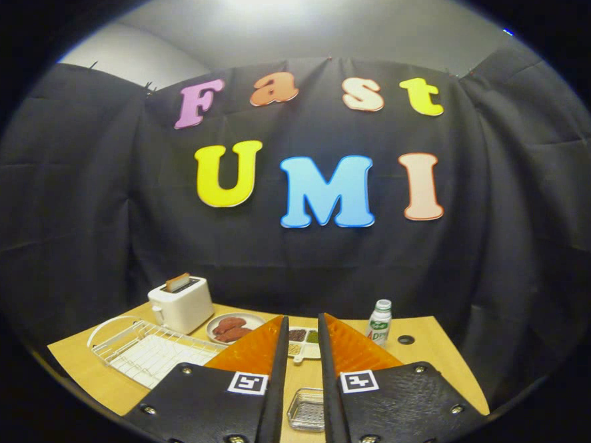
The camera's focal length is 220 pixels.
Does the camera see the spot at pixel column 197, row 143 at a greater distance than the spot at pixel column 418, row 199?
Yes
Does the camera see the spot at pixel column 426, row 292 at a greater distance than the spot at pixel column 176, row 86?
No
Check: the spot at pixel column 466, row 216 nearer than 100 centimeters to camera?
Yes
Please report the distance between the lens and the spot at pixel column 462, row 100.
Maybe 62.3 centimeters.
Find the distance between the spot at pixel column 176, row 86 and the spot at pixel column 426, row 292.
They're about 167.9 centimeters apart.
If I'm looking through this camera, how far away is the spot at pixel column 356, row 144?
Approximately 73.7 centimeters.
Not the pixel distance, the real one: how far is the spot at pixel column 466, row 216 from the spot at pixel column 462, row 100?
About 64.5 centimeters apart.
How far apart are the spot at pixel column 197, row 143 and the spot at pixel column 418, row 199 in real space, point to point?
It's about 94.4 centimeters.
